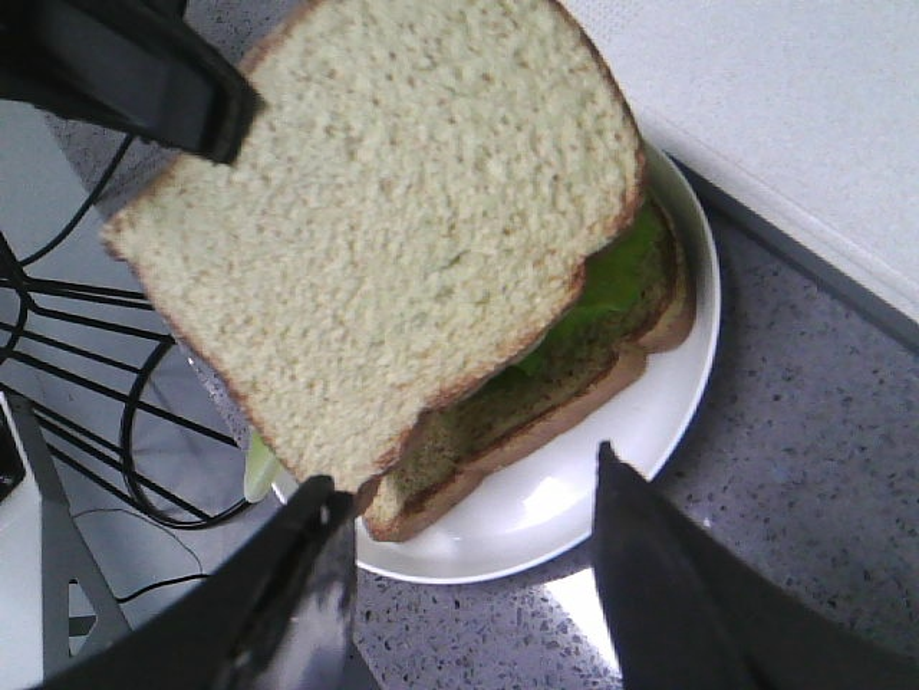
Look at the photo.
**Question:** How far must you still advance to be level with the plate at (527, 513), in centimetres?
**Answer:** I'd say 9.8 centimetres.

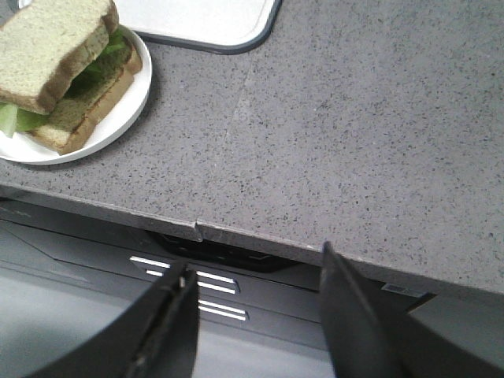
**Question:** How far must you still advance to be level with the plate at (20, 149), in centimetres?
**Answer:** I'd say 25.0 centimetres.

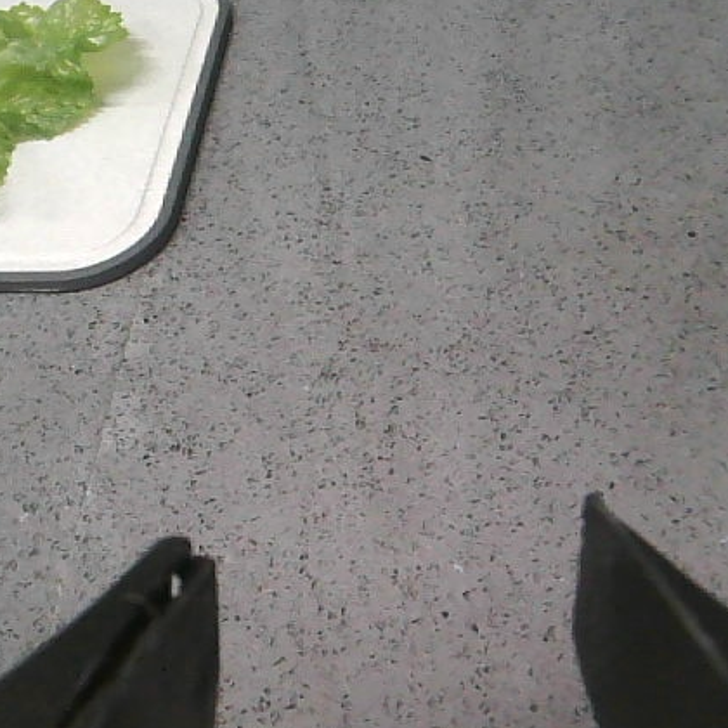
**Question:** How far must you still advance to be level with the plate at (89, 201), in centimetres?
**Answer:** I'd say 29.4 centimetres.

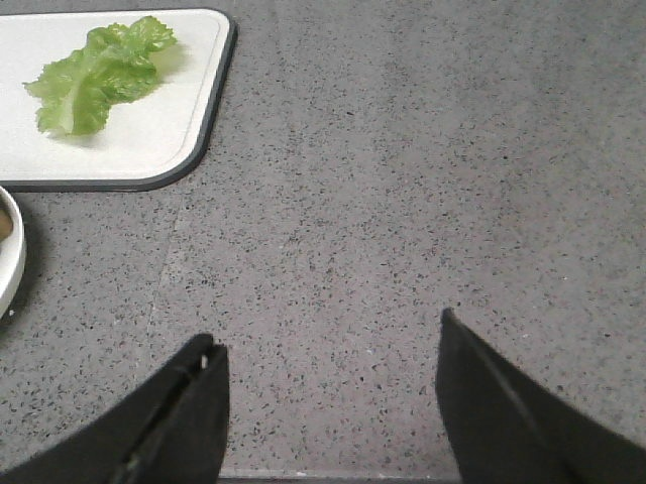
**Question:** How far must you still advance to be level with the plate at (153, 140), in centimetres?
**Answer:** I'd say 29.2 centimetres.

